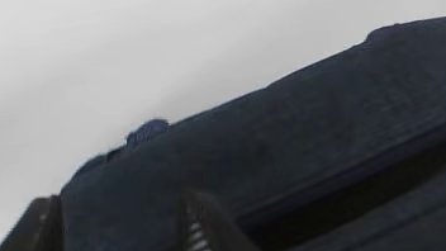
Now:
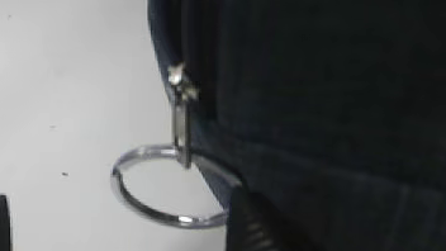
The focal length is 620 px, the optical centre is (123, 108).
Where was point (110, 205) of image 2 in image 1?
out of view
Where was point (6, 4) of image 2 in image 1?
[11, 188]
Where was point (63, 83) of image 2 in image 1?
out of view
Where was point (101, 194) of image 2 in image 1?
out of view
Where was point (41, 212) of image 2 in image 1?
out of view
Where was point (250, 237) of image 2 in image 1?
on the gripper
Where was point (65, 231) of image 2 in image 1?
out of view
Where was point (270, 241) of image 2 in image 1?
on the gripper
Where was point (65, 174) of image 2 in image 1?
out of view
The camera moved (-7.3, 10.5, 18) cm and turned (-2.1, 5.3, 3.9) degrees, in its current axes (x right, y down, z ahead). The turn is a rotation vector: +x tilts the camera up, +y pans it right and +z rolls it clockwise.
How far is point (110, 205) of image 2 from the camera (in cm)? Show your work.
In image 1: out of view, so can't triangulate
Depth by eye: about 21.7 cm
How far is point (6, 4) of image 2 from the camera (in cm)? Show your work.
In image 1: (11, 188)
Lens distortion: small
With the camera's turn undone = (11, 188) rotated by (2.1, -5.3, -3.9) degrees = (-44, 176)
Disparity in y = 176 - 4 = 172 px
Pixels from centre = 176 - 108 = 68 px
Depth = (focal length * move down - pixels from centre * move ahead) / disparity = (620 * 10.5 - 68 * 18) / 172 = (6510 - 1224) / 172 = 5286 / 172 = 30.7 cm
